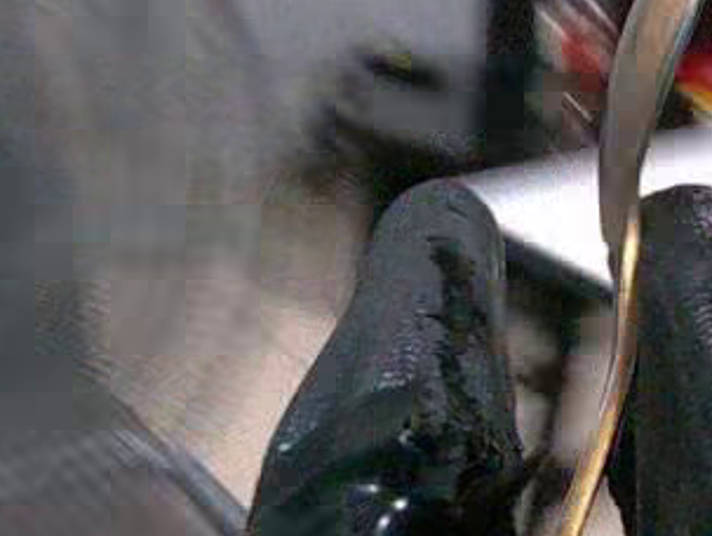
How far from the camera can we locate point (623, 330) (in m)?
0.076

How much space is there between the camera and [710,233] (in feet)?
0.249

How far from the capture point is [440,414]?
63mm

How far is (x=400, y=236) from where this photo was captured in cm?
8.2

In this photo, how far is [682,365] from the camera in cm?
6.7

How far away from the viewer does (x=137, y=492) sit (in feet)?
2.368

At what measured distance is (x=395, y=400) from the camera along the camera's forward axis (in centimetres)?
6.4
